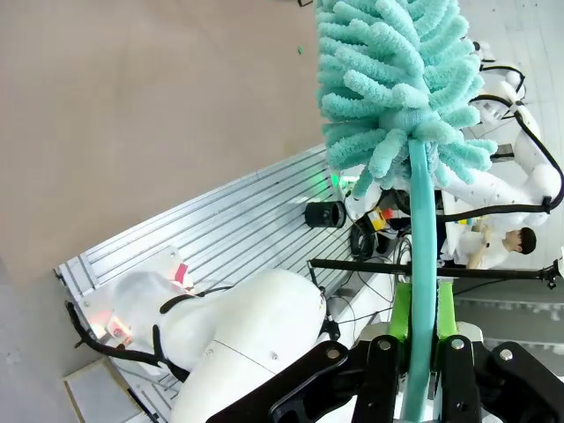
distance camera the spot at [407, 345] 11.2 cm
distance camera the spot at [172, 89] 55.5 cm
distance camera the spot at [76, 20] 35.0 cm
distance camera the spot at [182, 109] 58.3 cm
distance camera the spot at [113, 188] 45.0 cm
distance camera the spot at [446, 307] 12.1 cm
